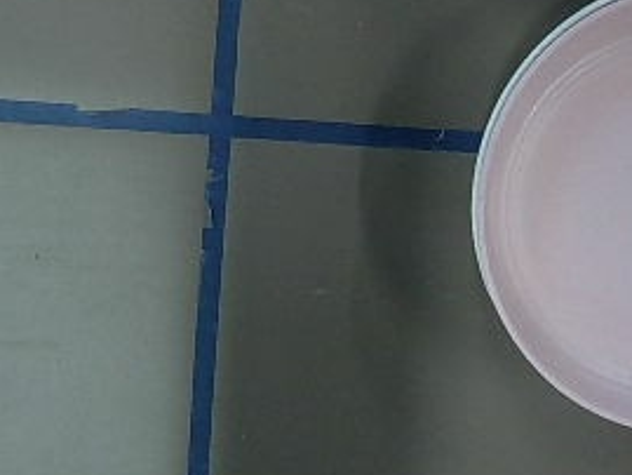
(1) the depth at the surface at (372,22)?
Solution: 49.6cm
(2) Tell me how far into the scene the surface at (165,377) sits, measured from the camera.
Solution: 50.7cm
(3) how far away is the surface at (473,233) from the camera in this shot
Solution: 48.7cm
